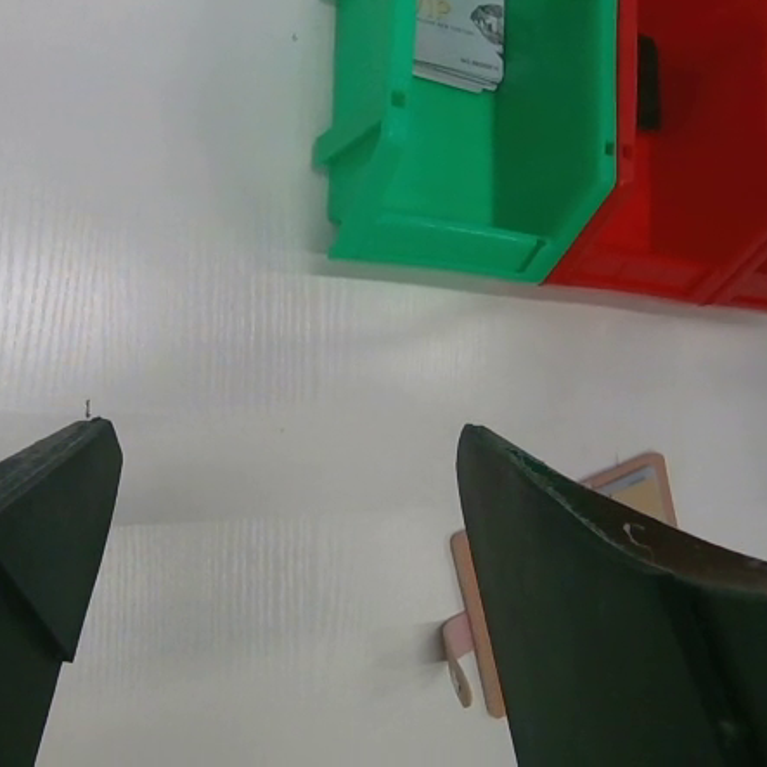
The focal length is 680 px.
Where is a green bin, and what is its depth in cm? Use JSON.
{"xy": [449, 179], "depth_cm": 36.3}
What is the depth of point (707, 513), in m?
0.435
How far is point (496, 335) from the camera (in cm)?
37.5
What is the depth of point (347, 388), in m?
0.339
